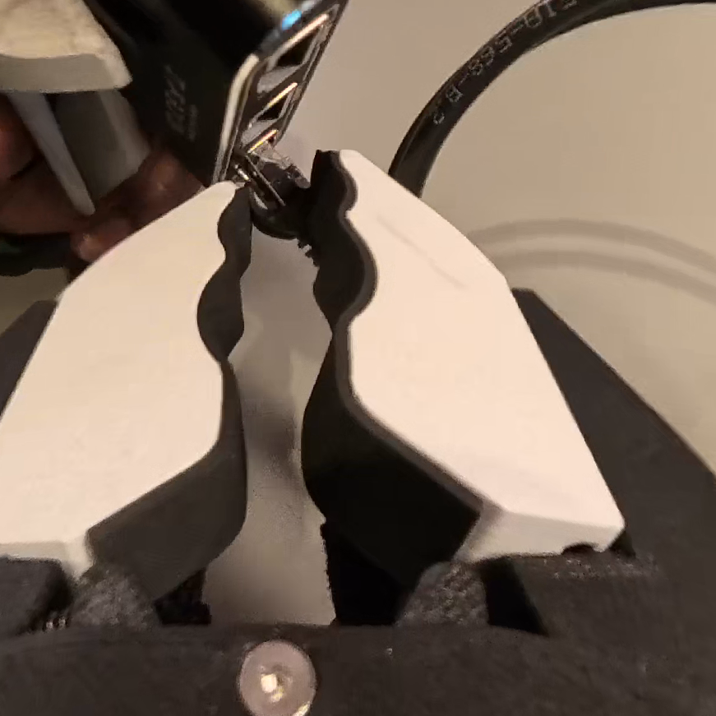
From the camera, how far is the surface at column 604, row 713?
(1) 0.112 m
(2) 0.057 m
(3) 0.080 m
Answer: 2
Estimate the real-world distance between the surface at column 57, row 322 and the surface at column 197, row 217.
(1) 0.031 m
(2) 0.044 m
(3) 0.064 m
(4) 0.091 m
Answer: 1
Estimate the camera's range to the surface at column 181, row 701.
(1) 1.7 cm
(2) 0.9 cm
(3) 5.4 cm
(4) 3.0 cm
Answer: 3
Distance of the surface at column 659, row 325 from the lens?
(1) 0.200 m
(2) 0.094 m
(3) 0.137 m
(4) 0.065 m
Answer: 1
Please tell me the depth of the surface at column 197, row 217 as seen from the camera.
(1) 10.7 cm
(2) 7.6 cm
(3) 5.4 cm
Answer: 1
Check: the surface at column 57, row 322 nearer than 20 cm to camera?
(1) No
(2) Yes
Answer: 2
